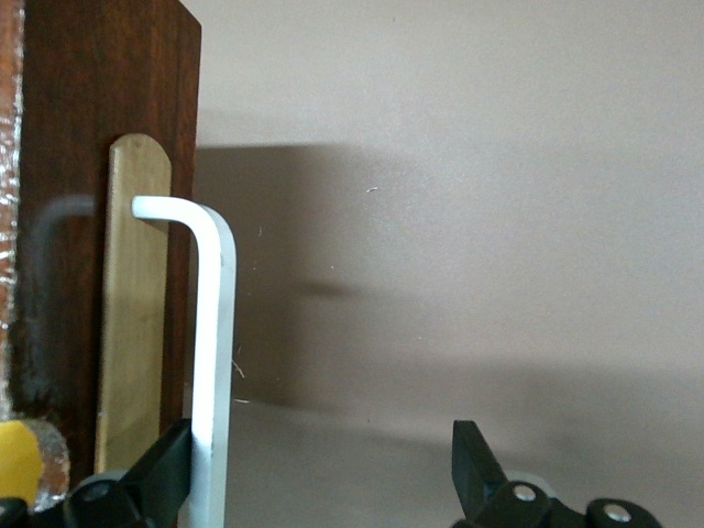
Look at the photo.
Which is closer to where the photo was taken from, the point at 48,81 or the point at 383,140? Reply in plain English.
Looking at the point at 48,81 and the point at 383,140, what sits nearer the lens is the point at 48,81.
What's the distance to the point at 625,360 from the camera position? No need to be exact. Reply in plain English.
In this image, the depth of the point at 625,360 is roughly 240 millimetres.
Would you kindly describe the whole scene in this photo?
A dark brown wooden object stands on the left, with a pale wooden strip and a curved white bar in front of it. The background is a plain greyish-beige surface with soft shadows and a few small specks. Black gripper parts with metal screws show along the bottom edge, and there is something yellow in the lower left corner.
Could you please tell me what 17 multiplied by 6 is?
17 multiplied by 6 is 102.
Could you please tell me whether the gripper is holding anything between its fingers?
No, nothing appears to be held between the gripper's fingers.
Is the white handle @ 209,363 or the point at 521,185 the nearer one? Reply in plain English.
Between the point at 521,185 and the white handle @ 209,363, the nearer to the camera turns out to be the white handle @ 209,363.
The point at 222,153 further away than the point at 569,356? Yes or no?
yes
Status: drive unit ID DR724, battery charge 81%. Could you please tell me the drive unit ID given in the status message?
It is DR724.
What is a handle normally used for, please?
A handle is normally used for gripping something so that it can be pulled, opened or carried.
